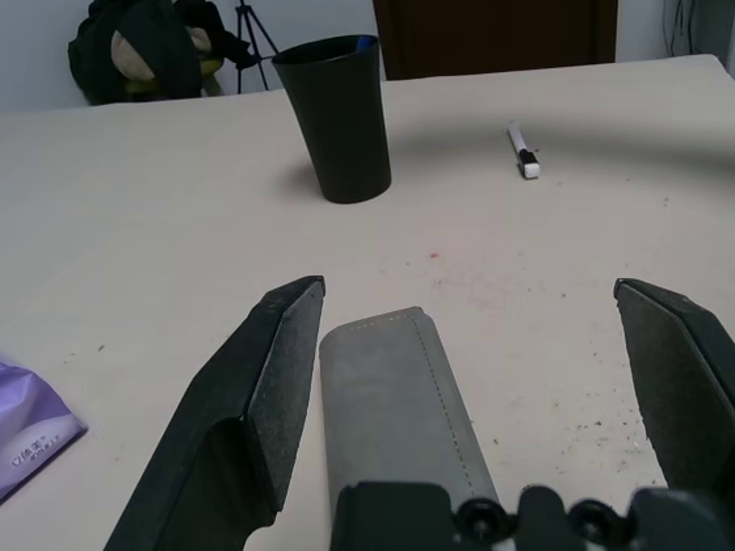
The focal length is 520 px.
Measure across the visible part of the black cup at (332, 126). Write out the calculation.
Actual size ~ 13.1 cm
Edges: (324, 40), (339, 202)
Size in the image = sqrt((339 - 324)**2 + (202 - 40)**2) = 163 px
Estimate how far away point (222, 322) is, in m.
0.310
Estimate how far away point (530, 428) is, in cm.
21.7
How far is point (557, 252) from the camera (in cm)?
31.8
